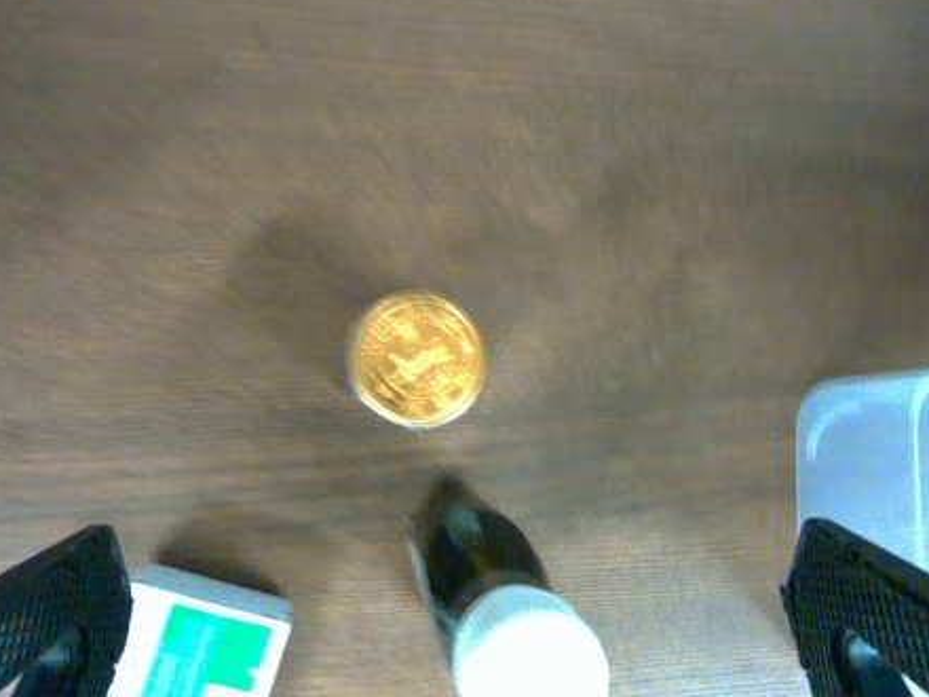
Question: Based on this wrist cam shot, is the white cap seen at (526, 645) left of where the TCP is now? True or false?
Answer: false

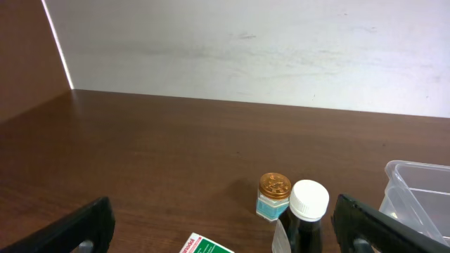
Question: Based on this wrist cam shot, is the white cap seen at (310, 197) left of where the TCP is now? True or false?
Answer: false

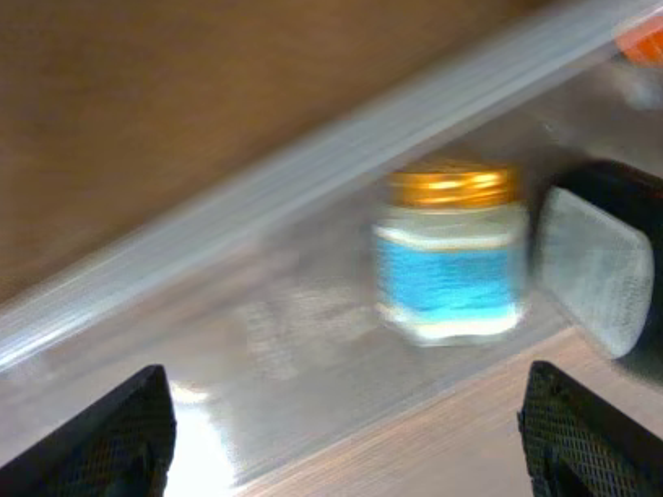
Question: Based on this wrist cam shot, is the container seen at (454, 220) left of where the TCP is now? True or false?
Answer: false

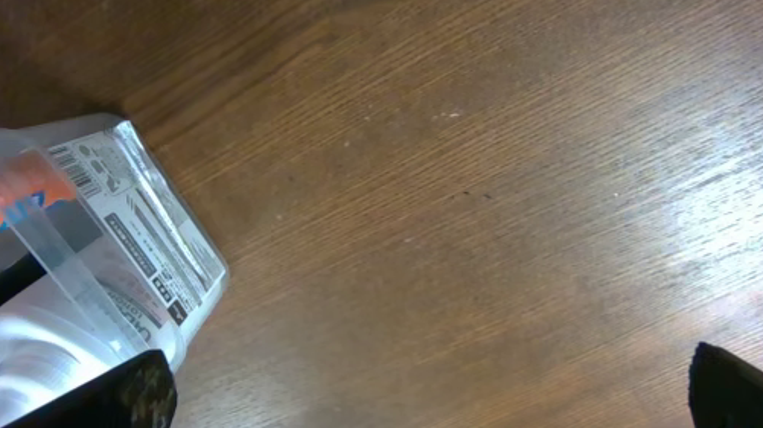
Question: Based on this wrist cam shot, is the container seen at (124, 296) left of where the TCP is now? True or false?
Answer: true

